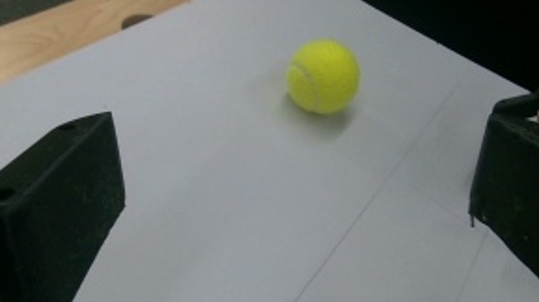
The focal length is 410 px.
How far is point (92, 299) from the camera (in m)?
0.24
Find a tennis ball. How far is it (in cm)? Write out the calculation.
Location: (323, 73)
Opposite edges: (323, 40), (323, 112)
Span in the image = 112 − 40 = 72 px
Real span ≈ 6.3 cm
Depth = focal length × real span ÷ span in the image = 410 × 6.3 ÷ 72 = 35.9 cm
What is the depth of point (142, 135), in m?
0.33
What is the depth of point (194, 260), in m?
0.27
